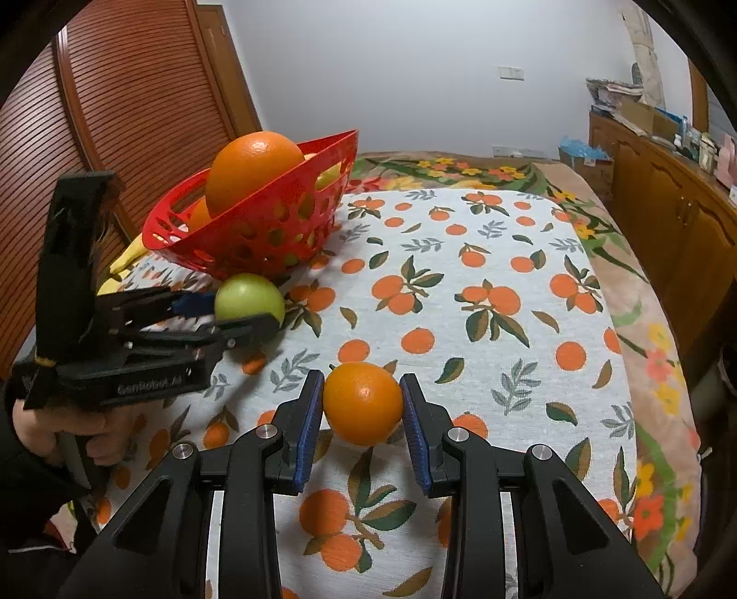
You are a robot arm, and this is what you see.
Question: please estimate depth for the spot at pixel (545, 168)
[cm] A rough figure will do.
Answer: 95 cm.

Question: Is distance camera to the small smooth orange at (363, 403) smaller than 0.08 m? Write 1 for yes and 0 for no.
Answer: 0

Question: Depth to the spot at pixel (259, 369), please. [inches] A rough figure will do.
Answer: 7 in.

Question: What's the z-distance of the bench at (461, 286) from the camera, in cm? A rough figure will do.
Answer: 20 cm.

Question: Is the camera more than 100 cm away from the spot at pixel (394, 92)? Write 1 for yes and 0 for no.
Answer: 1

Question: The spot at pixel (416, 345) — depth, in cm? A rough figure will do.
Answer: 17 cm.

